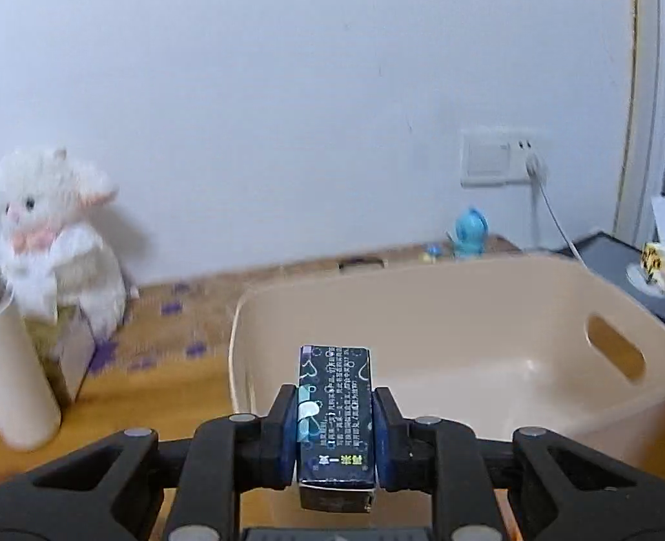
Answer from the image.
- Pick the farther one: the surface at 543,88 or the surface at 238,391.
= surface at 543,88
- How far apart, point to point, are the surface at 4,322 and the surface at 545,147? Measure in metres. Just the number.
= 0.807
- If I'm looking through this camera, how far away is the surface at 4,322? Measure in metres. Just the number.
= 0.318
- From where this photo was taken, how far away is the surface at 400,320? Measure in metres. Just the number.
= 0.415
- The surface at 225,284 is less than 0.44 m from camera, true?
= no
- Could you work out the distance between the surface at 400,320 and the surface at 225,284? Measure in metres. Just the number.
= 0.309
